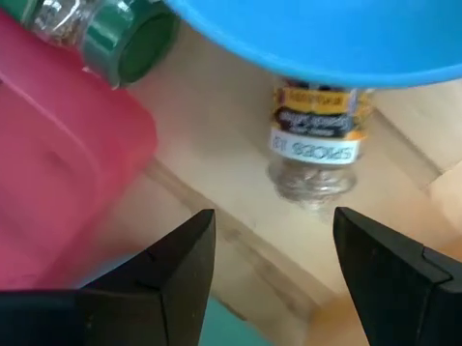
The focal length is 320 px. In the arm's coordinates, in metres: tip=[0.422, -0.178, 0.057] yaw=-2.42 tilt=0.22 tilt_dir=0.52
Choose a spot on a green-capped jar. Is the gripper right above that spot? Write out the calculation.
Green-capped jar: pixel (100, 30)
Spot straight below the gripper: (289, 198)
Gap right in the picture ≈ -0.071 m
Gap up in the picture ≈ 0.065 m
Picture right, in the arm's axes = (cos(yaw), sin(yaw)) = (cos(-2.42), sin(-2.42)) = (-0.751, -0.661)
Picture up, in the arm's axes = (-sin(yaw), cos(yaw)) = (0.661, -0.751)
Move = gap right × picture right + gap up × picture up = -0.071 × (-0.751, -0.661) + 0.065 × (0.661, -0.751) = (0.096, -0.002) m
Target = tip + move = (0.422, -0.178) + (0.096, -0.002) = (0.518, -0.180) m
Length of the move = √(0.096² + (-0.002)²) = 0.096 m
Lined up (within 0.02 m)? 0.096 ≥ 0.02, so no
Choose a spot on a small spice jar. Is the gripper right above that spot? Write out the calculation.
Small spice jar: pixel (316, 156)
Spot straight below the gripper: (289, 198)
Gap right in the picture ≈ 0.009 m
Gap up in the picture ≈ 0.021 m
Picture right, in the arm's axes = (cos(yaw), sin(yaw)) = (cos(-2.42), sin(-2.42)) = (-0.751, -0.661)
Picture up, in the arm's axes = (-sin(yaw), cos(yaw)) = (0.661, -0.751)
Move = gap right × picture right + gap up × picture up = 0.009 × (-0.751, -0.661) + 0.021 × (0.661, -0.751) = (0.007, -0.022) m
Target = tip + move = (0.422, -0.178) + (0.007, -0.022) = (0.429, -0.200) m
Length of the move = √(0.007² + (-0.022)²) = 0.023 m
Lined up (within 0.02 m)? 0.023 ≥ 0.02, so no
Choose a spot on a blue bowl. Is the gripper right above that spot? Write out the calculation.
Blue bowl: pixel (369, 40)
Spot straight below the gripper: (289, 198)
Gap right in the picture ≈ 0.022 m
Gap up in the picture ≈ 0.059 m
Picture right, in the arm's axes = (cos(yaw), sin(yaw)) = (cos(-2.42), sin(-2.42)) = (-0.751, -0.661)
Picture up, in the arm's axes = (-sin(yaw), cos(yaw)) = (0.661, -0.751)
Move = gap right × picture right + gap up × picture up = 0.022 × (-0.751, -0.661) + 0.059 × (0.661, -0.751) = (0.022, -0.059) m
Target = tip + move = (0.422, -0.178) + (0.022, -0.059) = (0.444, -0.237) m
Length of the move = √(0.022² + (-0.059)²) = 0.063 m
Lined up (within 0.02 m)? 0.063 ≥ 0.02, so no
